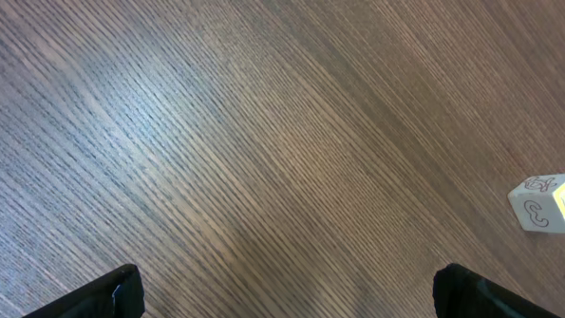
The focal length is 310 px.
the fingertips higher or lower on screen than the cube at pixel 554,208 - Lower.
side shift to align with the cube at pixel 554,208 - 17 centimetres to the right.
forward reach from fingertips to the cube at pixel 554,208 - 9 centimetres.
